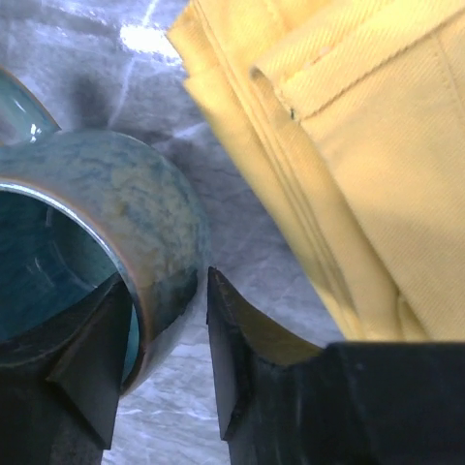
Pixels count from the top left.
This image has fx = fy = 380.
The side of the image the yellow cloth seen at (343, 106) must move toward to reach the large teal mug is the left.
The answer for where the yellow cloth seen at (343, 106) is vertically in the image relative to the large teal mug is up.
